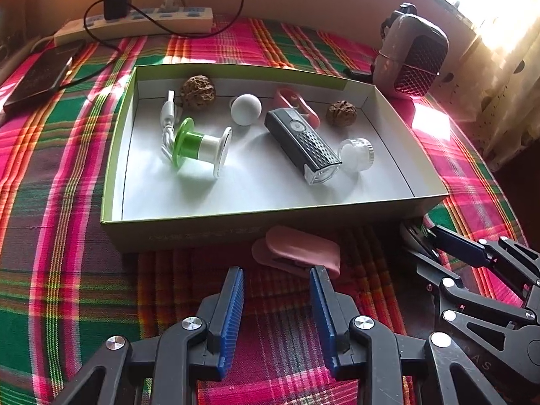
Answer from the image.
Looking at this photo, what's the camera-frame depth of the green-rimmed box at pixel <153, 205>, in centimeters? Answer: About 14.6 cm from the camera.
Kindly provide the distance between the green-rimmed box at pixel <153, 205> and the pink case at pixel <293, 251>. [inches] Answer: Around 3.5 in, point to point.
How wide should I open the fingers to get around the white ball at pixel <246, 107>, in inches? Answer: It's about 1.0 in across.
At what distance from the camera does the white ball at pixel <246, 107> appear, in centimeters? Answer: It's roughly 19.0 cm from the lens.
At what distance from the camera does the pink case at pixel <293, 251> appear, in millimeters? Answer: I'd estimate 130 mm.
